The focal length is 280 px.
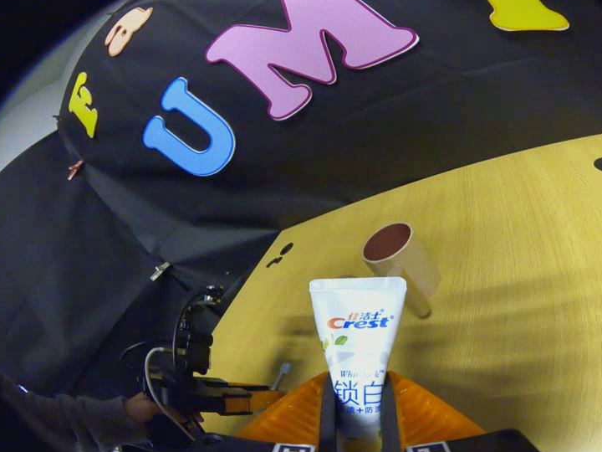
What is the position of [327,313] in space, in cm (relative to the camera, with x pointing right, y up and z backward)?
(1.1, -4.3, -11.2)

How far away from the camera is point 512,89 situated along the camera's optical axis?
0.31 m

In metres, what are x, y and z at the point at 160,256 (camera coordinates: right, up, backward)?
(-0.629, -0.131, -1.077)

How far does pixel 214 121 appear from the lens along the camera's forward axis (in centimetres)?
61.7

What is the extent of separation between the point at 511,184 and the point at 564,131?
207 mm

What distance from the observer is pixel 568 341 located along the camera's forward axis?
0.13 metres

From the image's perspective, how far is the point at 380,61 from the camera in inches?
15.26

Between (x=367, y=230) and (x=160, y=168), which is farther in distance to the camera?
(x=160, y=168)

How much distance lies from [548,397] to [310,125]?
25.09 inches

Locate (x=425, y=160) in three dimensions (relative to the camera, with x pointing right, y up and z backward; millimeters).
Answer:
(262, 170, -529)

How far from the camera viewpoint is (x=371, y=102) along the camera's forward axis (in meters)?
0.46

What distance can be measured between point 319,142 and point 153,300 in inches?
40.99

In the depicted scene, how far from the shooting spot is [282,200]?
0.80m

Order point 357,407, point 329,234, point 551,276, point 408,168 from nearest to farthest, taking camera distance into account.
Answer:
point 357,407 < point 551,276 < point 408,168 < point 329,234

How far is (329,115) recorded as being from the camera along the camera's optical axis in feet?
1.71

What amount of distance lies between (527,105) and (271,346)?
2.387 feet

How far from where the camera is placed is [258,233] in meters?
1.01

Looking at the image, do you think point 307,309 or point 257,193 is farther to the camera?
point 257,193

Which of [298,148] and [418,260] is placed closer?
[418,260]

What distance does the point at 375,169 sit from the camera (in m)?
0.60

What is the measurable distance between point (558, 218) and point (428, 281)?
22.0 cm

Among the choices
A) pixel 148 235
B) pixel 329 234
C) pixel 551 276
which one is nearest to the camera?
pixel 551 276

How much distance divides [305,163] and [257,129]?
153 millimetres
